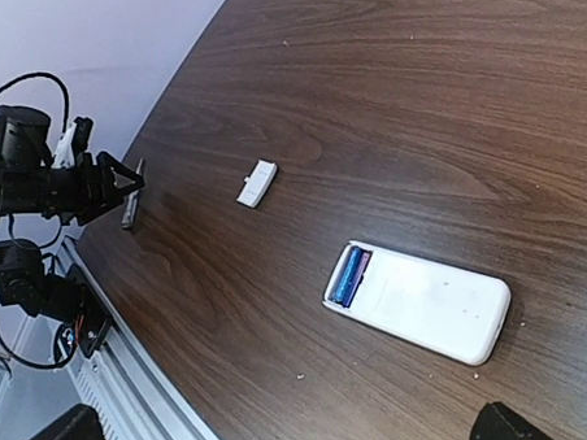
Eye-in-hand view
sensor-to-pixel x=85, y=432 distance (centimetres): 9
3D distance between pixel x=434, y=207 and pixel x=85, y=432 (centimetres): 28
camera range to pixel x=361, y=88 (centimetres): 42
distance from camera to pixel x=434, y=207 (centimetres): 31
